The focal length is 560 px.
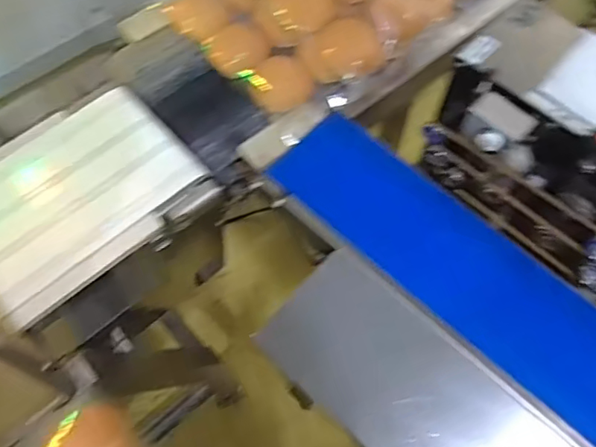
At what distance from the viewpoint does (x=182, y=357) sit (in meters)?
1.288

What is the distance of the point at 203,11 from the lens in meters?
0.945

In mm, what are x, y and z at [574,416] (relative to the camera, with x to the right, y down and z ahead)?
(359, 250, 707)

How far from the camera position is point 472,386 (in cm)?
59.9

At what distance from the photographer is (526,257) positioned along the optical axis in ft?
2.250

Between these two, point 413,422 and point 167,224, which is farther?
point 167,224

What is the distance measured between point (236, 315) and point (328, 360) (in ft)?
2.899

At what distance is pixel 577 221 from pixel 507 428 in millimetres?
234

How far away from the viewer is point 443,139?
2.129 feet

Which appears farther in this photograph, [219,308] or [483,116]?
[219,308]

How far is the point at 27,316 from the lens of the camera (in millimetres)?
699

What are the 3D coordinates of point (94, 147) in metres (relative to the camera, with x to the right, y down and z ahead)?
(-0.295, -0.110, 0.829)

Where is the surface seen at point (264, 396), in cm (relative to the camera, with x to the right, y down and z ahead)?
(-7.9, 40.9, 132.3)

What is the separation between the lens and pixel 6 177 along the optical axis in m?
0.805

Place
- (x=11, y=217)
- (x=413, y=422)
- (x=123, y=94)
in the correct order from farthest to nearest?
1. (x=123, y=94)
2. (x=11, y=217)
3. (x=413, y=422)

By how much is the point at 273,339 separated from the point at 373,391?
123mm

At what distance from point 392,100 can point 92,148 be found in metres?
0.565

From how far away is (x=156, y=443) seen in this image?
1246 millimetres

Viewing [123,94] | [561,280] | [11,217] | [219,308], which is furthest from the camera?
[219,308]

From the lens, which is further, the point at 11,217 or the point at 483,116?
the point at 11,217

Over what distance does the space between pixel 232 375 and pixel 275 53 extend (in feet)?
2.544

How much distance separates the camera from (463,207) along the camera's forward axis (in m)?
0.709

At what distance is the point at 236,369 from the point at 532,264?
0.839 m
